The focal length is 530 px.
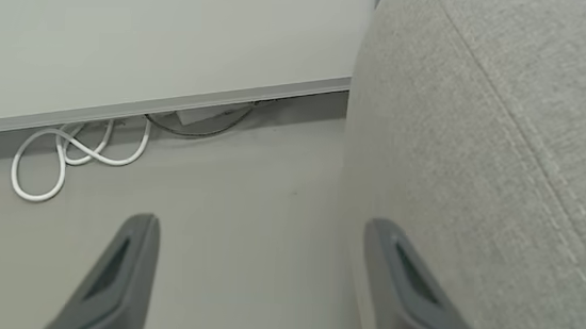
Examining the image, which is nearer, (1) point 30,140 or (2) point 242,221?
(2) point 242,221

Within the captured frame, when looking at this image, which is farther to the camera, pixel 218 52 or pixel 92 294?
pixel 218 52

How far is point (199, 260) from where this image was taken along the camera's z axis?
58.0 centimetres

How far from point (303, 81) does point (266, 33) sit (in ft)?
0.279

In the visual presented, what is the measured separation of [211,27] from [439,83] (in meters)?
0.448

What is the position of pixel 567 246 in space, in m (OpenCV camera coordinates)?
(0.080, 0.024, 0.154)

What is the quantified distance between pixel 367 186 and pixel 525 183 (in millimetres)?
150

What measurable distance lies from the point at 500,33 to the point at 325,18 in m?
0.435

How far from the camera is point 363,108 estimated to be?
13.39 inches

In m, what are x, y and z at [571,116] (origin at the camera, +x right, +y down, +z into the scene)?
(0.095, -0.016, 0.184)

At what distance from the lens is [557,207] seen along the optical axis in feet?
0.538

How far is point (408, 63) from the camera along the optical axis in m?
0.280

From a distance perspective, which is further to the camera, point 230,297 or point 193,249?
point 193,249

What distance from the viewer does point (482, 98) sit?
218 mm

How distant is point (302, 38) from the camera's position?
665mm

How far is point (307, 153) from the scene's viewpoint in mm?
719

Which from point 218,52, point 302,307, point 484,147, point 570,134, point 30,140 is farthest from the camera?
point 30,140

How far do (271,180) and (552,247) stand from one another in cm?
53.4

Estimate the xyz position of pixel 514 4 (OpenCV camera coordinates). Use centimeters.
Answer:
(10.0, -7.2, 24.7)

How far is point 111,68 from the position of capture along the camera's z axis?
65.9cm

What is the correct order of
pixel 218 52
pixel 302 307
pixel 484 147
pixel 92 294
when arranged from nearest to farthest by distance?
pixel 92 294, pixel 484 147, pixel 302 307, pixel 218 52

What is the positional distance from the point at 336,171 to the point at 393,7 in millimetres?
372

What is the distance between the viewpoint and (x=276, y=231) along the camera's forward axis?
2.000 feet
